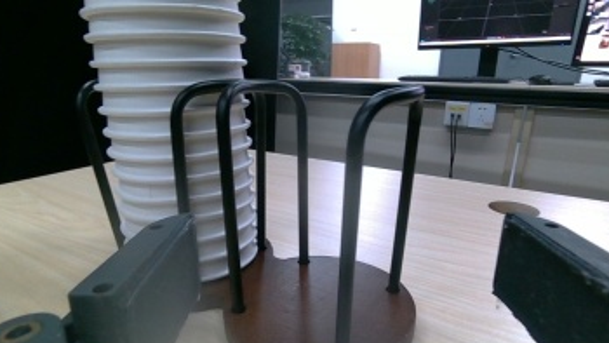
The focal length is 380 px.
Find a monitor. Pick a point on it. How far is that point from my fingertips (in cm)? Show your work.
Where the fingertips would meet: at (344, 237), depth ≈ 11.2 cm
Monitor: at (488, 25), depth ≈ 155.1 cm
Ahead = object depth - fingertip depth = 155.1 - 11.2 = 143.9 cm
Right of the fingertips ≈ 71.4 cm
Down from the fingertips ≈ -77.1 cm
Straight-line distance = √(ahead² + right² + down²) = √(143.9² + 71.4² + (-77.1)²) = 178.2 cm
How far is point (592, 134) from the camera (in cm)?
117.8
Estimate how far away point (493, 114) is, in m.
1.30
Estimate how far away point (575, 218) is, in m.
0.37
